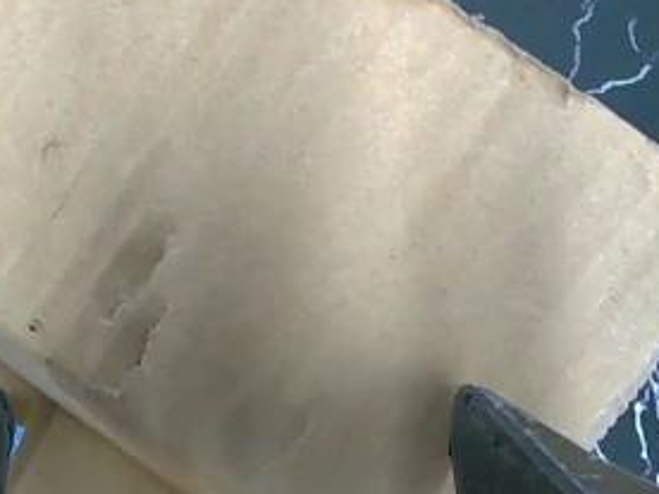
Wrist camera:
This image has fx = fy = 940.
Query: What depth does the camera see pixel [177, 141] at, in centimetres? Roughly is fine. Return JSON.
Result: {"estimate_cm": 16}
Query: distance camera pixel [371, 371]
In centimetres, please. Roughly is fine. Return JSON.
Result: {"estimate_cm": 16}
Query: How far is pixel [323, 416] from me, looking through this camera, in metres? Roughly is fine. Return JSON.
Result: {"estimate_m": 0.16}
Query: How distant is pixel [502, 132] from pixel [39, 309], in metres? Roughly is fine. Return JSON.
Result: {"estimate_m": 0.08}
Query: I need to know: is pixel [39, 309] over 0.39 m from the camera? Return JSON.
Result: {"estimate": false}
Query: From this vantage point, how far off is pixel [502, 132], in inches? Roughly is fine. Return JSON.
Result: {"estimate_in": 6}
